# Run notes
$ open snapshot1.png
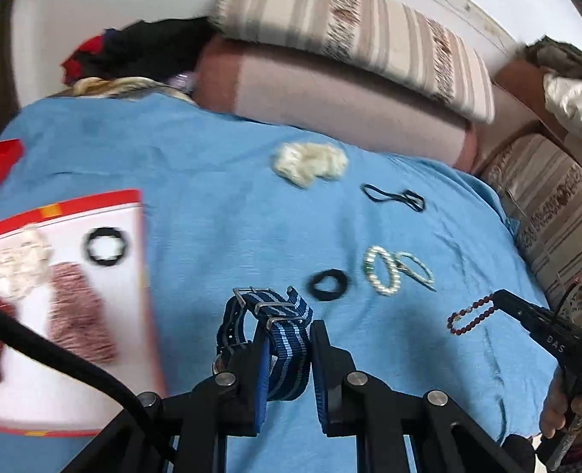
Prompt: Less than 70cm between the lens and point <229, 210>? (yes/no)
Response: Yes.

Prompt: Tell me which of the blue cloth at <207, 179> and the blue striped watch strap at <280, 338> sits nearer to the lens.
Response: The blue striped watch strap.

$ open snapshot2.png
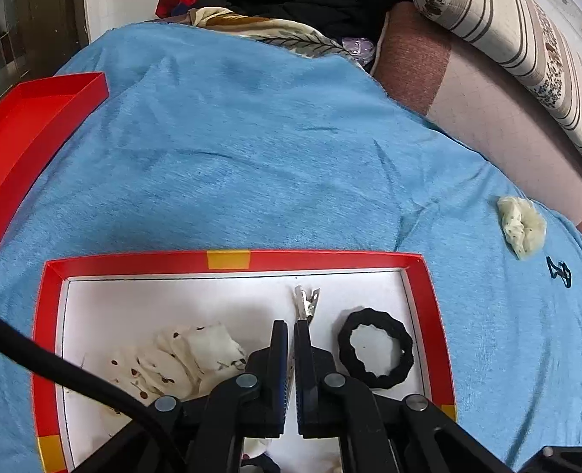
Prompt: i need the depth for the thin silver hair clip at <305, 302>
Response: 15.9cm.

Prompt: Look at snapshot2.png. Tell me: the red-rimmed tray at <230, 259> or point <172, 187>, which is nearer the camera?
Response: The red-rimmed tray at <230, 259>.

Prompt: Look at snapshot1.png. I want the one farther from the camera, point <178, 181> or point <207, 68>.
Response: Point <207, 68>.

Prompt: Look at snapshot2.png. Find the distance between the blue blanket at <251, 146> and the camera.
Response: 21.9cm.

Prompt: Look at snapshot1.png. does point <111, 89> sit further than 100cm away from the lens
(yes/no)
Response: No.

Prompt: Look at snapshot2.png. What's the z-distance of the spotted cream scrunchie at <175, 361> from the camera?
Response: 10.4cm.

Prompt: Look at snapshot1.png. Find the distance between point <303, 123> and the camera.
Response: 56.6cm.

